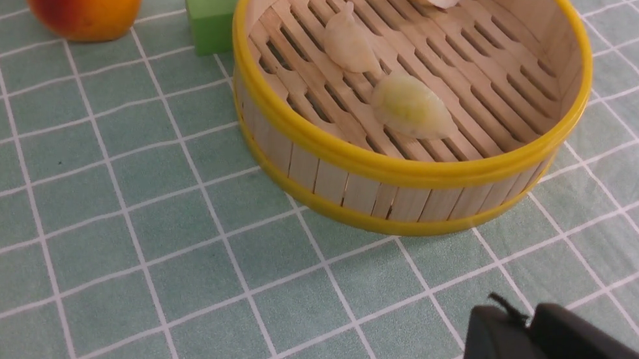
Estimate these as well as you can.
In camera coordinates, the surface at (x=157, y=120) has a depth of 39.6 cm.
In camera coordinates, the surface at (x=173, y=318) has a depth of 31.6 cm.
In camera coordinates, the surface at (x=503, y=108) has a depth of 39.2 cm.
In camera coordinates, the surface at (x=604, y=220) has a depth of 38.3 cm.
